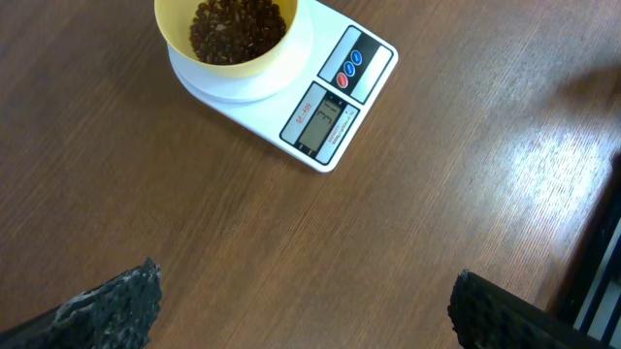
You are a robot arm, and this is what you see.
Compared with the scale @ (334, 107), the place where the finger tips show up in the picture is lower.
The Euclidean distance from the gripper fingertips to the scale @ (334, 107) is 10 inches.
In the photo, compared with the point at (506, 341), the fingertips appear higher.
